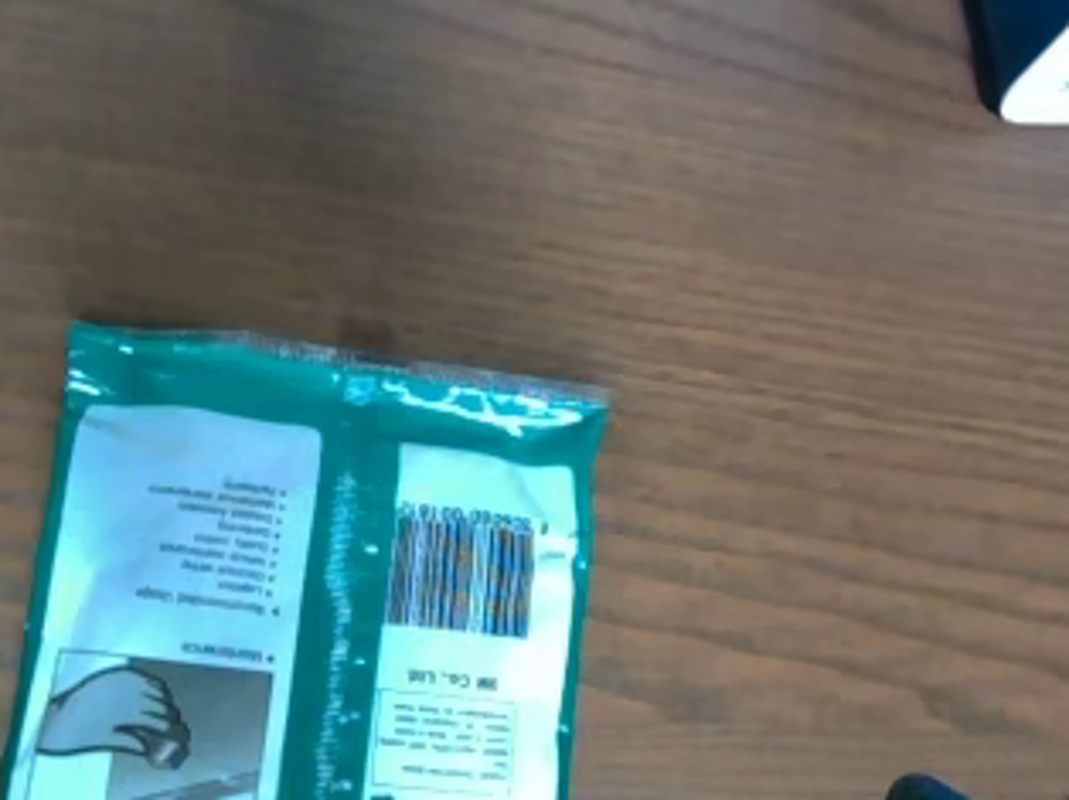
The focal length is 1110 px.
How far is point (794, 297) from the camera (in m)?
0.331
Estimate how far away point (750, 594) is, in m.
0.309
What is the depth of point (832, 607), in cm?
31.3
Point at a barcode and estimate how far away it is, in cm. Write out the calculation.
Location: (461, 549)
Edge pixels: (392, 563), (530, 578)
Apparent span = √((530 − 392)² + (578 − 563)²) = 139 px
Physical span ≈ 3.5 cm
Depth = focal length × physical span ÷ apparent span = 1110 × 3.5 ÷ 139 = 27.9 cm
